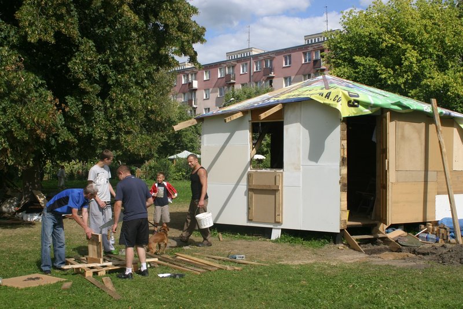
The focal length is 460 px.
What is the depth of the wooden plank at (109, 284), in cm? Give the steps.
Edges: (106, 276), (113, 291)
Actual span ≈ 22.7 cm
Span in the image = sqrt((113 - 106)^2 + (291 - 276)^2) = 17 px
Depth = focal length * actual span / span in the image = 460 * 22.7 / 17 = 614.2 cm
